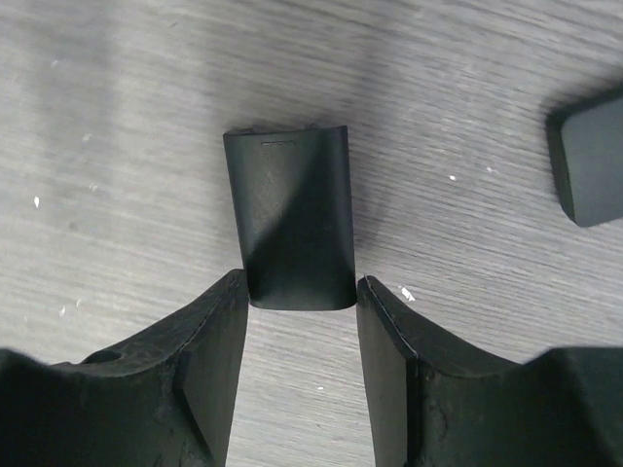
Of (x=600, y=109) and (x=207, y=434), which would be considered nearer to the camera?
(x=207, y=434)

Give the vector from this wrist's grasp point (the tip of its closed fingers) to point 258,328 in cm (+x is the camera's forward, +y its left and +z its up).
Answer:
(3.3, 1.9, -2.4)

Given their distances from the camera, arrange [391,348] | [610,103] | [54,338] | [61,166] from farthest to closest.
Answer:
1. [54,338]
2. [61,166]
3. [610,103]
4. [391,348]

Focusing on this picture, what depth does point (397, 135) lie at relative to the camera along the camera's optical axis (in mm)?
133

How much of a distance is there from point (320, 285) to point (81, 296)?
10.9 centimetres

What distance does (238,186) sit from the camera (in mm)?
133

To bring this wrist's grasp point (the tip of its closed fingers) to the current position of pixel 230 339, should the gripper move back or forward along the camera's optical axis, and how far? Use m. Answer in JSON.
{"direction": "back", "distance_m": 0.034}

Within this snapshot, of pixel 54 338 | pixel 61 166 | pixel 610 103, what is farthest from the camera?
pixel 54 338

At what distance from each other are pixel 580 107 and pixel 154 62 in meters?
0.125

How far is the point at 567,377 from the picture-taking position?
35 millimetres

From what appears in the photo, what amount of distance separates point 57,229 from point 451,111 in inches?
5.86

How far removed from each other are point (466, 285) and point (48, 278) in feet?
0.563

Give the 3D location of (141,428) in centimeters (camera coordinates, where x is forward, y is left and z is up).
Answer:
(5.7, 2.3, -2.7)

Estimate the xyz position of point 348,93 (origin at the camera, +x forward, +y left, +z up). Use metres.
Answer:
(0.127, -0.011, 0.042)

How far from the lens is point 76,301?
0.181 metres

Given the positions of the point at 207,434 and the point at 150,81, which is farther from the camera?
the point at 150,81

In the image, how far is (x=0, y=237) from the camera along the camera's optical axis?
16.6 centimetres

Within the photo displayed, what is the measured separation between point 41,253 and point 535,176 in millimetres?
187

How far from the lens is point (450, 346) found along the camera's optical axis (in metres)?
0.081

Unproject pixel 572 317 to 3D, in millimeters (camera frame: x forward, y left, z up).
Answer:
(168, -105, -34)

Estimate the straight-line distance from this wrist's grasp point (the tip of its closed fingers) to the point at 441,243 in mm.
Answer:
53

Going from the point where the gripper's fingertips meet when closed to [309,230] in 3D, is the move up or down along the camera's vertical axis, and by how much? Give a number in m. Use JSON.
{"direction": "up", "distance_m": 0.018}

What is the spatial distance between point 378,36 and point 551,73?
5.1 centimetres

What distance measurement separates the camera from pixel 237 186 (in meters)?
0.134

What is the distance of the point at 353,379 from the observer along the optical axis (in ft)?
0.645

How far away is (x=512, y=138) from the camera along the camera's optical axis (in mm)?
131

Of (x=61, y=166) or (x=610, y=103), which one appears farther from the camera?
(x=61, y=166)
